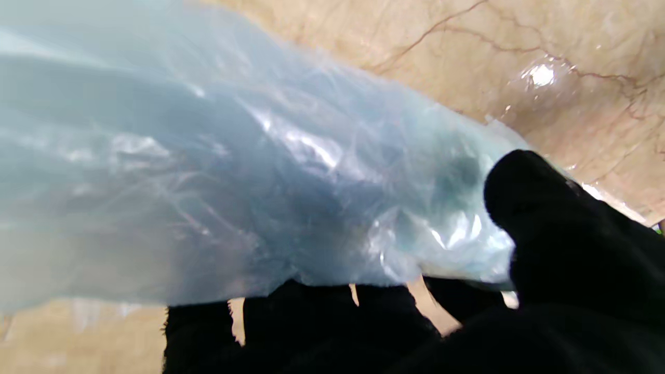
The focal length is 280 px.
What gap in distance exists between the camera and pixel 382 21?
0.405 feet

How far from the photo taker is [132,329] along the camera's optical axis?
0.759 feet

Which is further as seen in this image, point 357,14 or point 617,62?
point 617,62

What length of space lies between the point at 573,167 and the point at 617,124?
0.165ft

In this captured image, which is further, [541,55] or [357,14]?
[541,55]

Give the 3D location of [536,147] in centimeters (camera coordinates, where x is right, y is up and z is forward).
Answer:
(17.1, 3.2, 23.5)

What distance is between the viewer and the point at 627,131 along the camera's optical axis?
0.267 m

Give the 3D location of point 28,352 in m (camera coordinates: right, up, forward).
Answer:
(-0.228, -0.125, 0.208)

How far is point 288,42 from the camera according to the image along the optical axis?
0.117m

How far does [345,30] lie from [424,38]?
41 millimetres

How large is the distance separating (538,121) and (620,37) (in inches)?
2.54

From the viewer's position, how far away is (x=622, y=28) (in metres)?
0.172

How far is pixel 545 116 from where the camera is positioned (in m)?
0.209

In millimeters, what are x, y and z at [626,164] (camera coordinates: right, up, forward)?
(341, 26, 322)

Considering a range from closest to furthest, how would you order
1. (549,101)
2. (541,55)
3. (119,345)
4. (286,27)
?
(286,27)
(541,55)
(549,101)
(119,345)

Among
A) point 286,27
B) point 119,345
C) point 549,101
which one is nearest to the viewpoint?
point 286,27

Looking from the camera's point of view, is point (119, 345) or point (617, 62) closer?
point (617, 62)

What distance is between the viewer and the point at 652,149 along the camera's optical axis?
0.317 m

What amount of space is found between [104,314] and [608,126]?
441 millimetres

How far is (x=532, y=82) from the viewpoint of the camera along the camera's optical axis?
0.591ft

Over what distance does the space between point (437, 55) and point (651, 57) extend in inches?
7.54

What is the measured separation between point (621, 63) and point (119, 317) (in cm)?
41.0

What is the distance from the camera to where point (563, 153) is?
0.257 m
